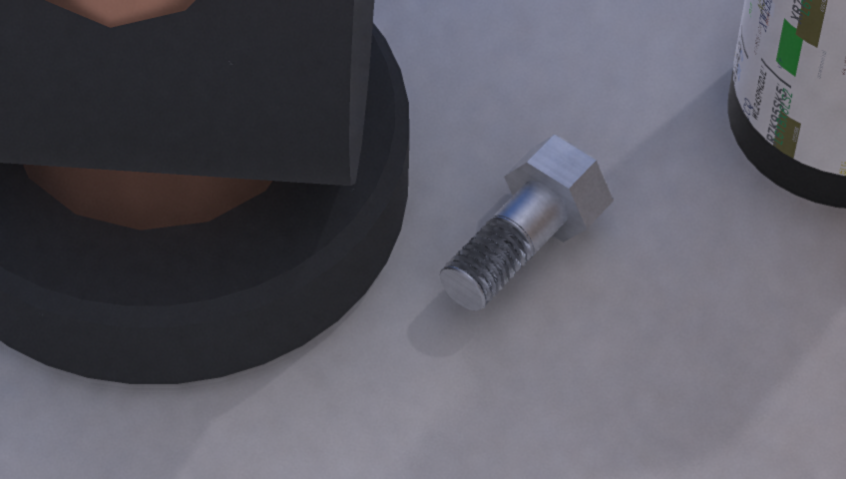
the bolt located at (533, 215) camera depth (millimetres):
735
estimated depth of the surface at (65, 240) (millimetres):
707
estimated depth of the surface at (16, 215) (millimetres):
712
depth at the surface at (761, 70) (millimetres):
742
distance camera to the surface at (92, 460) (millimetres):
708
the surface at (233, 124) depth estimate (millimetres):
653
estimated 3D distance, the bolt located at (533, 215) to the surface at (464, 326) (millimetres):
36
